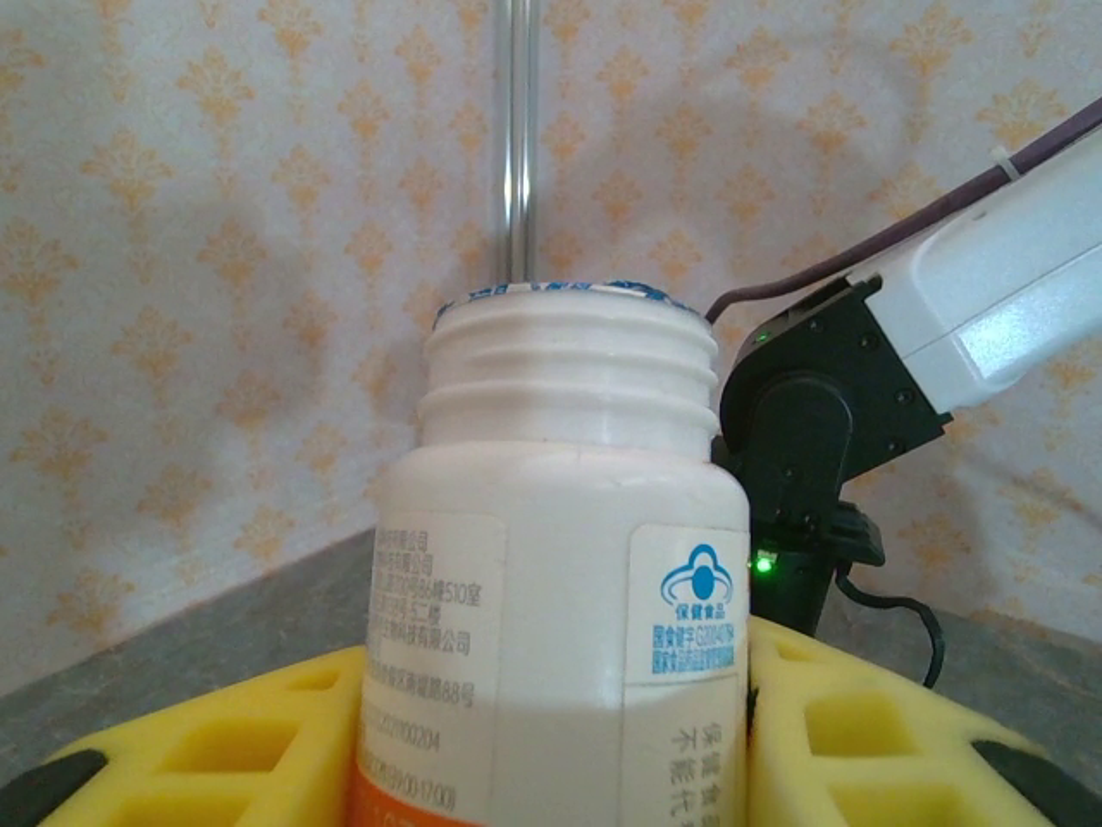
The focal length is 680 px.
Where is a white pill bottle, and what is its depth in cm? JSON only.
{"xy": [557, 676], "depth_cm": 5.9}
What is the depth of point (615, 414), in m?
0.067
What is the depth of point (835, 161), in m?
0.610
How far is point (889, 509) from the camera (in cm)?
64.6
